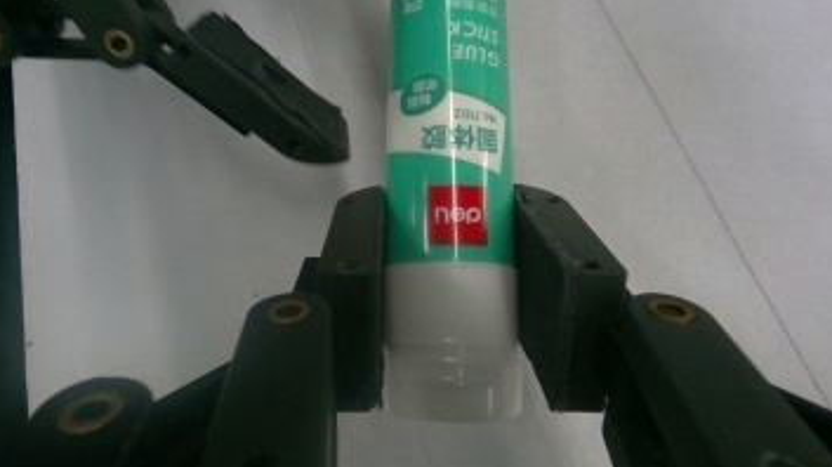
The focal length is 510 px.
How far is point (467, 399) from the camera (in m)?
0.07
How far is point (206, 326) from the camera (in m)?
0.15
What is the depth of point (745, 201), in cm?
13.2
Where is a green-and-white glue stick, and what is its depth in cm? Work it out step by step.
Pixel: (451, 201)
Opposite edges: (387, 168), (512, 168)
Apparent size = 512 - 387 = 125 px
Real size ≈ 2.0 cm
Depth = focal length * real size / apparent size = 510 * 2.0 / 125 = 8.2 cm
